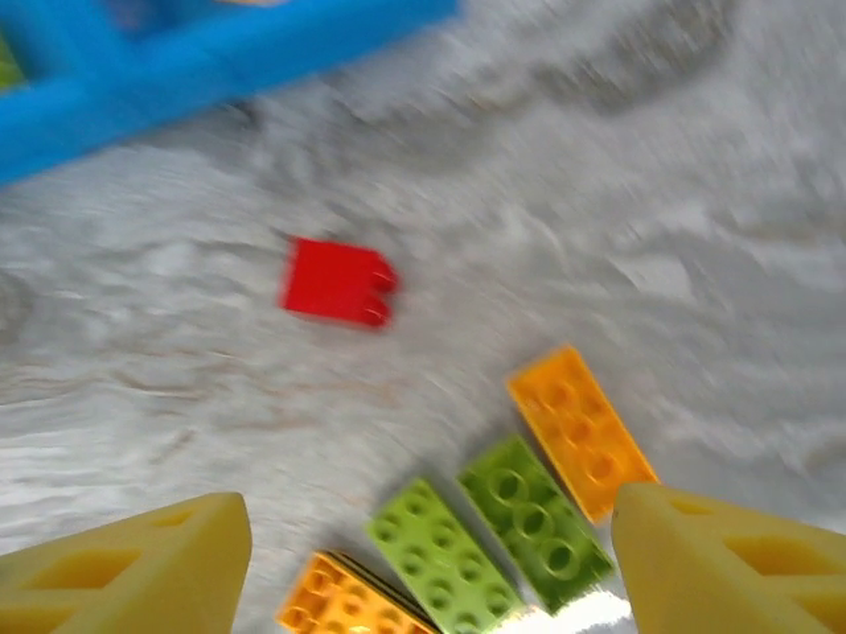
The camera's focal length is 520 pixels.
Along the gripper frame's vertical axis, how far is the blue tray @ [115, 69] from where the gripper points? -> 7.5 cm up
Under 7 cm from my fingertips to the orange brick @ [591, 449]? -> Nope
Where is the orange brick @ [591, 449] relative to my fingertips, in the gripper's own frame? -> 6.5 cm right, then 6.2 cm down, then 9.2 cm forward
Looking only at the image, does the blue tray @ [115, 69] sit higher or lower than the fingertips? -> Higher
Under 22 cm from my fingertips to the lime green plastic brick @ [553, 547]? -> Yep
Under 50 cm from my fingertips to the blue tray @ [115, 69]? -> Yep
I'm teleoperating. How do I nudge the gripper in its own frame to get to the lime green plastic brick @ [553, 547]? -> 4.9 cm right, then 9.4 cm down, then 7.3 cm forward
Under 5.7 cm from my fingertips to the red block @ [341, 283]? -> Nope
